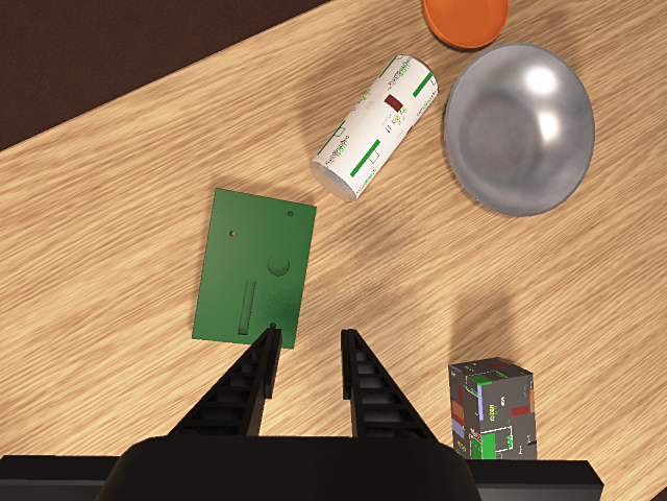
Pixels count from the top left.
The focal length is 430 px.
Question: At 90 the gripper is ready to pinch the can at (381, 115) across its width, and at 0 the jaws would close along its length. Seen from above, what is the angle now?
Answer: 52°

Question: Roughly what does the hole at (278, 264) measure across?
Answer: 2 cm

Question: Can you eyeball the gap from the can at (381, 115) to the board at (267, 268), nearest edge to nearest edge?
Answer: 2 cm

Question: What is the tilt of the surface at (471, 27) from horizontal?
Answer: 0°

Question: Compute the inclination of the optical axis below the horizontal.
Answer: 76°

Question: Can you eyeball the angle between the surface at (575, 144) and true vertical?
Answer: 32°

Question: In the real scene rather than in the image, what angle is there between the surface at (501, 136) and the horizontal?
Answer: 0°

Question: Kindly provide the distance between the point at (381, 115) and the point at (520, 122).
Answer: 18 cm

